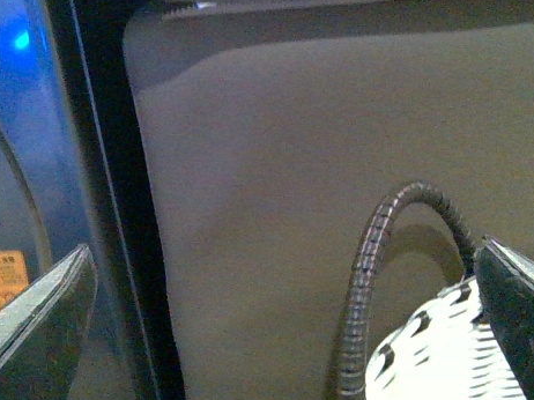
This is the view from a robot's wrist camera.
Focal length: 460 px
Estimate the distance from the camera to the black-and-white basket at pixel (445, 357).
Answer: 0.267 metres
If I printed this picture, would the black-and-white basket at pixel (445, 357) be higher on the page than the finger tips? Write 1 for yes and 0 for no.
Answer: 0
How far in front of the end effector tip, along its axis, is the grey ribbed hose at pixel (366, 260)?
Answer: 0.071 metres
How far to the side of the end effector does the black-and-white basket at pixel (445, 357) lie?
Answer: Right 0.114 metres
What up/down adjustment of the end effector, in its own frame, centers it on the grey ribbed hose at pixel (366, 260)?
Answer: Down 0.070 metres
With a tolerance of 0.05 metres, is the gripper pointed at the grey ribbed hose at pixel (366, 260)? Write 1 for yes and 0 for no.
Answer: 0
